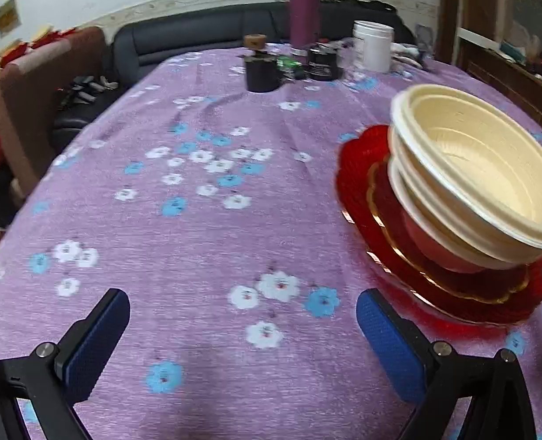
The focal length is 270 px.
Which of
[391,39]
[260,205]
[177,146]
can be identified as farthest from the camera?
[391,39]

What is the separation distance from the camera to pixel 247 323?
15.5 cm

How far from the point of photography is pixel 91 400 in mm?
109

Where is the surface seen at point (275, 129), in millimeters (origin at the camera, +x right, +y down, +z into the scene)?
(7, -108, 311)

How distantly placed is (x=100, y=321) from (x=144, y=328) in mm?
83

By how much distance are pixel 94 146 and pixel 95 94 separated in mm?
1203

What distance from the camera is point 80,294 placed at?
0.160 meters

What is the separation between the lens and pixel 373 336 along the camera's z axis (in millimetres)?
97

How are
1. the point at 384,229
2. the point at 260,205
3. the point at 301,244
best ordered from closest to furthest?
the point at 384,229 < the point at 301,244 < the point at 260,205

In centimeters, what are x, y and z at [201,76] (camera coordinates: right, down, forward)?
(-13.0, -28.0, 46.2)

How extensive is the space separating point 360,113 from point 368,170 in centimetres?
18.4

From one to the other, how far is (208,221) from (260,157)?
0.321ft

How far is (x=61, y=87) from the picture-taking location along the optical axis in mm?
965

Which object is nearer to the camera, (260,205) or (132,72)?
(260,205)

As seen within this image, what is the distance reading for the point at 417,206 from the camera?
142 millimetres

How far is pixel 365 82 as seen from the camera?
0.407 metres

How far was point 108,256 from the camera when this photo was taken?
0.185 meters

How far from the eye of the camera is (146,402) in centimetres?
11.6

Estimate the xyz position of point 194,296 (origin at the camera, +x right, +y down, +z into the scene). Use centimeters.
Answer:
(-4.9, 5.0, 16.7)

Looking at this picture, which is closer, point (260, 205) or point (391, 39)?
point (260, 205)

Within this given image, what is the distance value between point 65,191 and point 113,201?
0.237 ft

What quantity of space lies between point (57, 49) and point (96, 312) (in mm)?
1582

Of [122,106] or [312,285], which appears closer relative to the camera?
[312,285]
